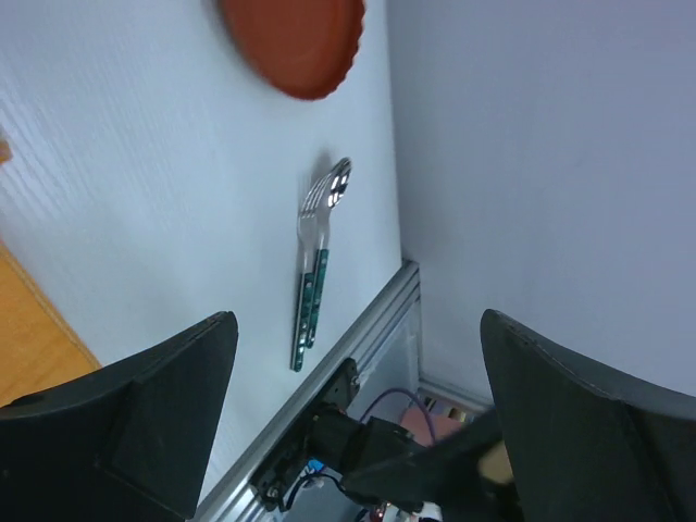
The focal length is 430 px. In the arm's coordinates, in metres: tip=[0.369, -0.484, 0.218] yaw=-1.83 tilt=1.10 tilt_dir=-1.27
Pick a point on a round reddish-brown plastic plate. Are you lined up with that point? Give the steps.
Round reddish-brown plastic plate: at (298, 42)
Spot straight below the gripper: (80, 236)
Gap right in the image ≈ 0.194 m
Gap up in the image ≈ 0.114 m
Image right, in the arm's axes = (cos(yaw), sin(yaw)) = (cos(-1.83), sin(-1.83)) = (-0.256, -0.967)
Image up, in the arm's axes = (-sin(yaw), cos(yaw)) = (0.967, -0.256)
Move = gap right × image right + gap up × image up = 0.194 × (-0.256, -0.967) + 0.114 × (0.967, -0.256) = (0.061, -0.217) m
New position = tip + move = (0.369, -0.484) + (0.061, -0.217) = (0.430, -0.701) m
Distance to move = √(0.061² + (-0.217)²) = 0.225 m
Lined up (within 0.02 m)? 0.225 ≥ 0.02, so no
